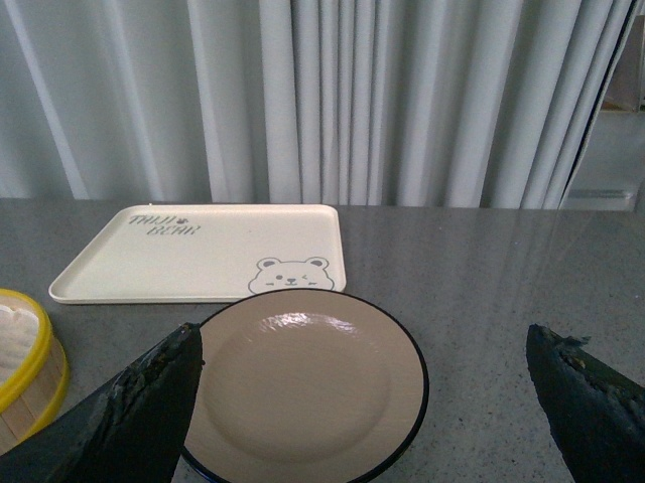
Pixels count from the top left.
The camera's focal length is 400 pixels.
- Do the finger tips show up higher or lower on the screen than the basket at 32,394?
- In the image, the finger tips appear higher than the basket at 32,394.
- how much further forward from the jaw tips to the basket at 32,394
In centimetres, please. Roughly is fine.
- About 15 centimetres along the axis.
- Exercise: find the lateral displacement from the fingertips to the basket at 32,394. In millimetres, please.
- Something like 249 millimetres left.
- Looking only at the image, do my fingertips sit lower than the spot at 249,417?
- No.
